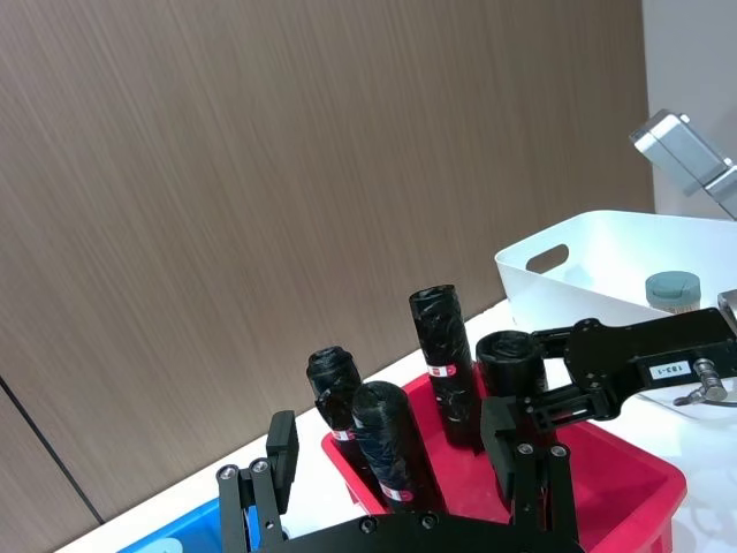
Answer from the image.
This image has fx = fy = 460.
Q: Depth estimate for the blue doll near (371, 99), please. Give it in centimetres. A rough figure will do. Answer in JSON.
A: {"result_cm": null}
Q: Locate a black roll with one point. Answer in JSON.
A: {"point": [390, 447]}
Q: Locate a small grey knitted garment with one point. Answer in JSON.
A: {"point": null}
